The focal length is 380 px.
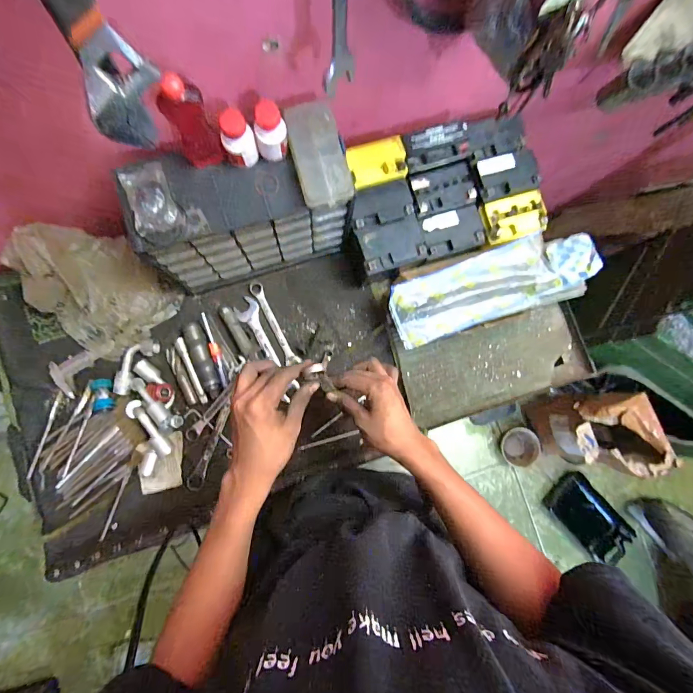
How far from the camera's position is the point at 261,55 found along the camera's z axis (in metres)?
0.439

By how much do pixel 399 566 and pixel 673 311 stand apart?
101.2 cm

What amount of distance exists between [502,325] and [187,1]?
0.644 m

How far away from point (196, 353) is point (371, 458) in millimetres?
353

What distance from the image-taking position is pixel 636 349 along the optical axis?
3.416 feet

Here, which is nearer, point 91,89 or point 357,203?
point 91,89

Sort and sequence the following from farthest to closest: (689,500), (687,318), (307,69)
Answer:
(689,500), (687,318), (307,69)

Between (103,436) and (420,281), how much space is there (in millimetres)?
596

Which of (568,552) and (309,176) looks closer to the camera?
(309,176)

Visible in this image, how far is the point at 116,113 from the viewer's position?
10.85 inches

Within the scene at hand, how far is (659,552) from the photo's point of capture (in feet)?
4.350

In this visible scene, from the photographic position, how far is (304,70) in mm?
469

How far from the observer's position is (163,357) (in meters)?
0.653

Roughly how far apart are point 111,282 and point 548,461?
1.465 meters

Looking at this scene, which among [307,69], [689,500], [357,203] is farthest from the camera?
[689,500]

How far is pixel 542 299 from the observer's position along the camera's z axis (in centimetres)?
66.3

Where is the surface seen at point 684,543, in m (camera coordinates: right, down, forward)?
(0.971, 0.567, 1.085)

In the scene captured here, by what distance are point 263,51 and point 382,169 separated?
0.773ft

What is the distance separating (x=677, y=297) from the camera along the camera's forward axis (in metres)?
0.925

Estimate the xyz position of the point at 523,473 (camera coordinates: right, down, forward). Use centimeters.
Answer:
(65.5, 47.0, 139.9)

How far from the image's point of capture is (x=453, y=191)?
2.095 feet

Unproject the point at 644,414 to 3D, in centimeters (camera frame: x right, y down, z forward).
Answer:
(80.1, 18.2, 101.7)
